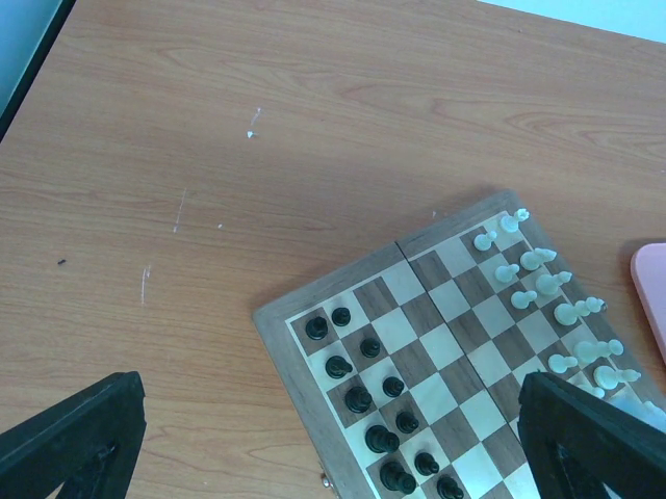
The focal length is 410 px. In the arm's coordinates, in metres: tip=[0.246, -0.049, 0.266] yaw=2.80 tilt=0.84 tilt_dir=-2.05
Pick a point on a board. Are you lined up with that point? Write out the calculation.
Board: at (427, 295)
Where the gripper would land if lowered vertically: (285, 413)
Error right in the image ≈ 0.118 m
Error up in the image ≈ 0.097 m
Image right, in the arm's axes = (cos(yaw), sin(yaw)) = (cos(2.80), sin(2.80)) = (-0.942, 0.335)
Image up, in the arm's axes = (-sin(yaw), cos(yaw)) = (-0.335, -0.942)
Move = error right × image right + error up × image up = 0.118 × (-0.942, 0.335) + 0.097 × (-0.335, -0.942) = (-0.144, -0.052) m
Goal = tip + move = (0.246, -0.049) + (-0.144, -0.052) = (0.102, -0.101) m
Distance to move = √((-0.144)² + (-0.052)²) = 0.153 m
Lined up (within 0.02 m)? 0.153 ≥ 0.02, so no
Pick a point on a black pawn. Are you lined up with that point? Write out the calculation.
Black pawn: at (380, 441)
Where the gripper would land if lowered vertically: (285, 413)
Error right in the image ≈ 0.067 m
Error up in the image ≈ -0.018 m
Image right, in the arm's axes = (cos(yaw), sin(yaw)) = (cos(2.80), sin(2.80)) = (-0.942, 0.335)
Image up, in the arm's axes = (-sin(yaw), cos(yaw)) = (-0.335, -0.942)
Move = error right × image right + error up × image up = 0.067 × (-0.942, 0.335) + (-0.018) × (-0.335, -0.942) = (-0.057, 0.039) m
Goal = tip + move = (0.246, -0.049) + (-0.057, 0.039) = (0.189, -0.010) m
Distance to move = √((-0.057)² + 0.039²) = 0.069 m
Lined up (within 0.02 m)? 0.069 ≥ 0.02, so no
